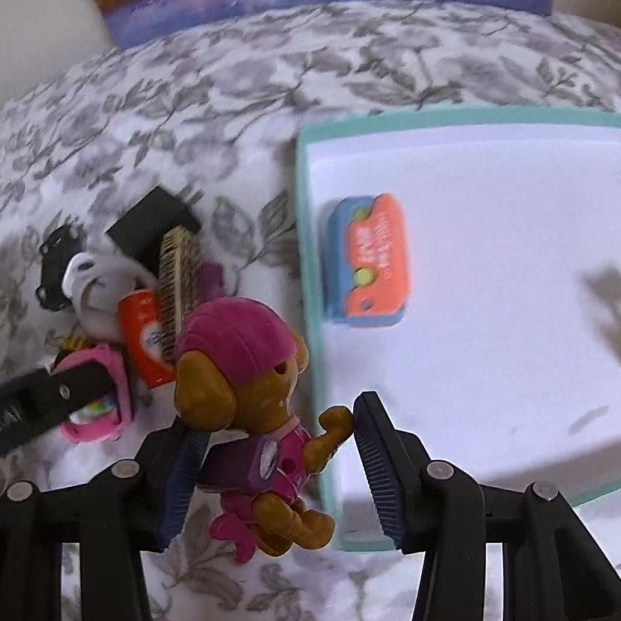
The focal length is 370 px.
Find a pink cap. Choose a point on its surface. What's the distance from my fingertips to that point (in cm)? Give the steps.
Where the fingertips would meet: at (280, 403), depth ~ 12.9 cm
Pink cap: at (246, 340), depth ~ 9.4 cm
Forward = object depth - fingertip depth = 9.4 - 12.9 = -3.5 cm
Right of the fingertips ~ -0.9 cm
Down from the fingertips ~ -2.7 cm
Distance = sqrt(forward**2 + right**2 + down**2) = sqrt((-3.5)**2 + (-0.9)**2 + (-2.7)**2) = 4.5 cm
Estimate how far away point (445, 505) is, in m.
0.063
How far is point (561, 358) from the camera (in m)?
0.152
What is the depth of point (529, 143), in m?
0.199
